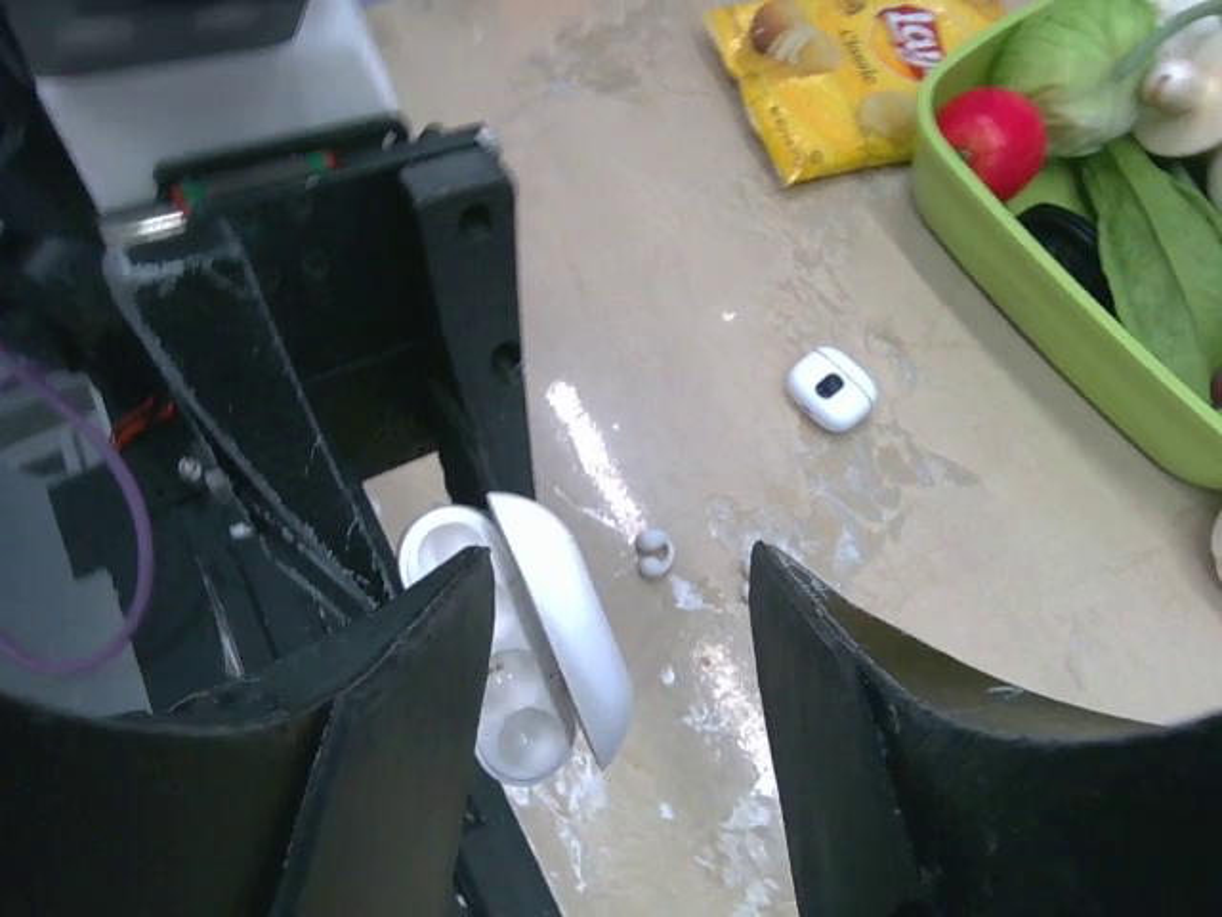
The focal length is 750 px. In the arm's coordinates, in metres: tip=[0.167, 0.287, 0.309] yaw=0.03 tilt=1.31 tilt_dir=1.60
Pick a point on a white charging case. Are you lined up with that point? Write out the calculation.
White charging case: at (558, 673)
Spot straight below the gripper: (624, 725)
Offset right in the image ≈ -0.014 m
Offset up in the image ≈ -0.017 m (as if seen from straight overhead; perspective puts the point's pixel above the landing spot)
Image right, in the arm's axes = (cos(yaw), sin(yaw)) = (cos(0.03), sin(0.03)) = (1.000, 0.030)
Image up, in the arm's axes = (-sin(yaw), cos(yaw)) = (-0.030, 1.000)
Move = offset right × image right + offset up × image up = -0.014 × (1.000, 0.030) + (-0.017) × (-0.030, 1.000) = (-0.013, -0.017) m
Target = tip + move = (0.167, 0.287) + (-0.013, -0.017) = (0.154, 0.270) m
Distance to move = √((-0.013)² + (-0.017)²) = 0.021 m
Lined up (within 0.02 m)? 0.021 ≥ 0.02, so no
